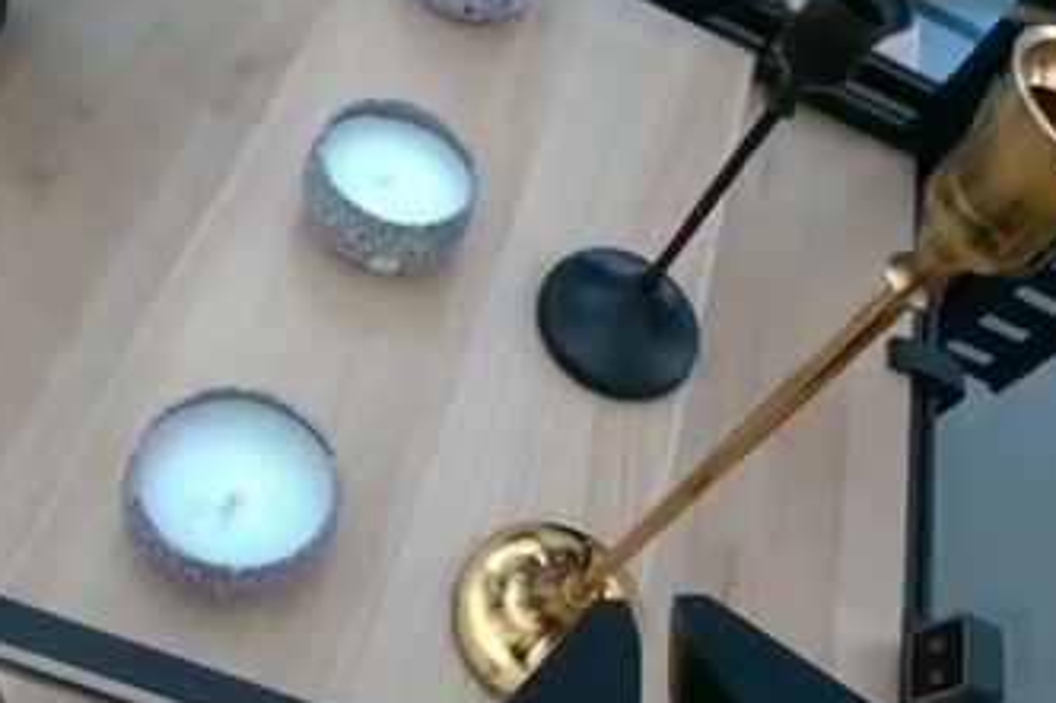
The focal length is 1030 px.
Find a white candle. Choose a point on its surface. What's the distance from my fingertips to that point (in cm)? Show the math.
Where the fingertips would meet: at (644, 632), depth ≈ 11.0 cm
White candle: at (396, 167), depth ≈ 37.7 cm
Forward = object depth - fingertip depth = 37.7 - 11.0 = 26.7 cm
Right of the fingertips ≈ -6.6 cm
Down from the fingertips ≈ -12.4 cm
Distance = √(forward² + right² + down²) = √(26.7² + (-6.6)² + (-12.4)²) = 30.2 cm
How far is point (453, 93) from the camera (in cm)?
44.3
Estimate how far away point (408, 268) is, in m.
0.381
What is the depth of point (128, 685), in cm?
26.3
